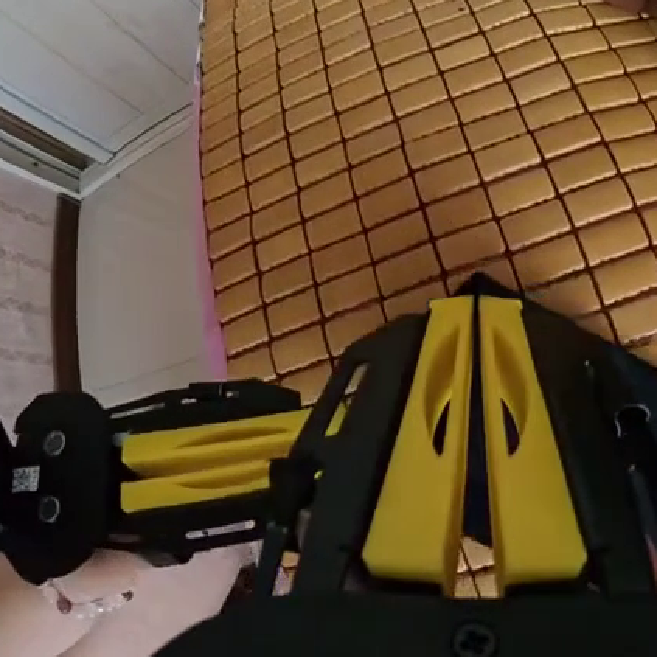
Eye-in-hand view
Question: Next, the distance between point column 342, row 232 and point column 314, row 235. I need it in inches.
Answer: 0.8 inches.

Question: Checking: how far is point column 278, row 117 from my camera right now? I need it in inches.
Answer: 12.0 inches.

Question: Looking at this photo, is point column 257, row 184 or point column 351, row 288 farther from where the picture was taken?
Answer: Point column 257, row 184.

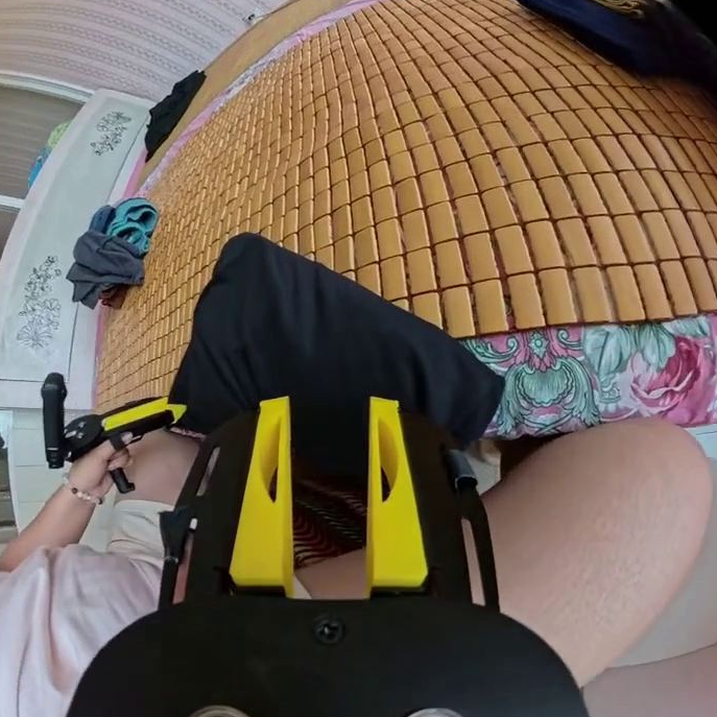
Question: Next, the distance between point column 282, row 176 and point column 415, row 240. I need it in inches.
Answer: 10.0 inches.

Question: Checking: how far is point column 90, row 260 from my camera right now? I need it in inches.
Answer: 22.9 inches.

Question: Looking at this photo, is point column 368, row 202 or point column 530, row 398 farther from where the picture was taken?
Answer: Point column 368, row 202.

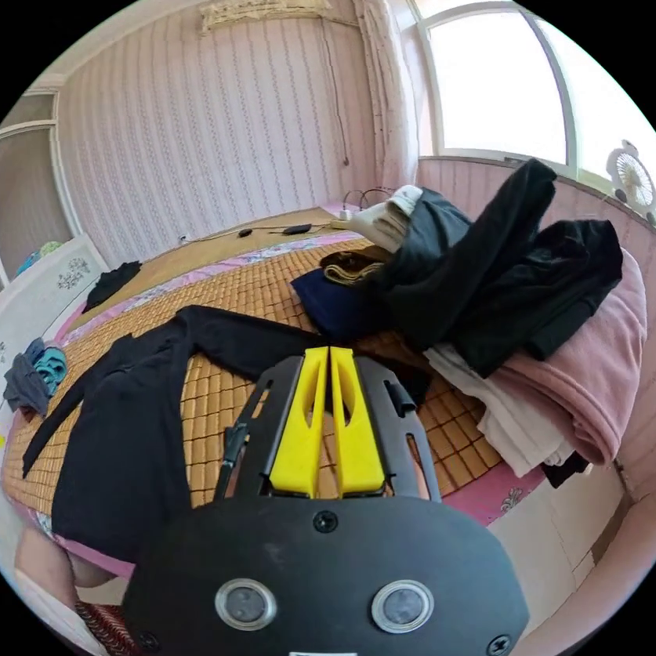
Question: Next, the distance between point column 440, row 419 and point column 181, row 208. I need it in inches.
Answer: 80.5 inches.

Question: Checking: how far is point column 436, row 338 from my camera right now? I need it in inches.
Answer: 8.6 inches.

Question: Looking at this photo, is point column 304, row 153 or point column 440, row 419 farther from where the picture was taken?
Answer: Point column 304, row 153.

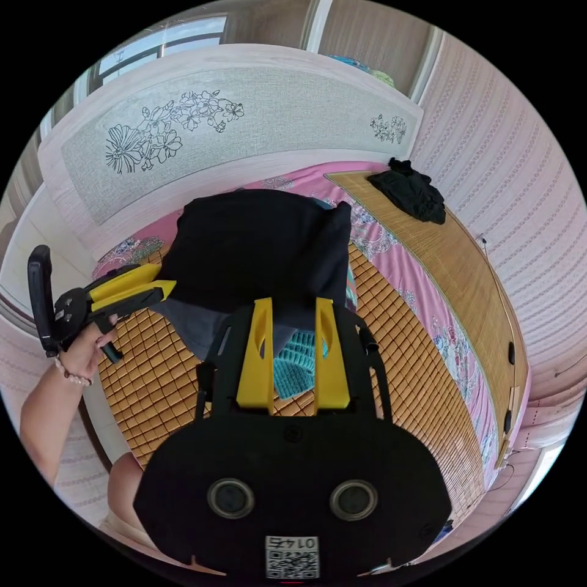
Question: Checking: how far is point column 341, row 422 from my camera right now? I need it in inches.
Answer: 1.8 inches.

